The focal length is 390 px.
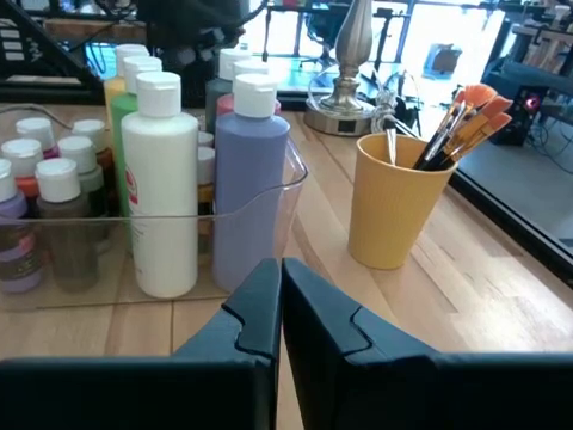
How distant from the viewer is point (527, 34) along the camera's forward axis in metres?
3.51

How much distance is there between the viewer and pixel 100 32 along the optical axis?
160.3 cm

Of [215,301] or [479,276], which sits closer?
[215,301]

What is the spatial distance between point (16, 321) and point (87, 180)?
114 mm

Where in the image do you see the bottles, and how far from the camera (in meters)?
(164,179), 0.238 meters

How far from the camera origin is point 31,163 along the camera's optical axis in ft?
0.87

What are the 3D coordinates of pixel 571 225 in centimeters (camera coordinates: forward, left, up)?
(232.0, -160.6, -5.7)

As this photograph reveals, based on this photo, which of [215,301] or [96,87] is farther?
[96,87]

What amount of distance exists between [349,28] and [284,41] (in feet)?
13.89

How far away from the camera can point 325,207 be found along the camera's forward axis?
17.78 inches

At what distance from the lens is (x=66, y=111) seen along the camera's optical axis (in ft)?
2.05

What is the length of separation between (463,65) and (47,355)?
5.21m

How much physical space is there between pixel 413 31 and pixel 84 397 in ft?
17.13

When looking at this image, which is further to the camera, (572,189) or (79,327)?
(572,189)

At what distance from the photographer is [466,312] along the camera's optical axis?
0.33 metres

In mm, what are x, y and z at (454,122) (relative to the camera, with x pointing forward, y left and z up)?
(299, -125, 69)

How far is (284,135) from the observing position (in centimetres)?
25.1

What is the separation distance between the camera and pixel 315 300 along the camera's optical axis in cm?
7.9
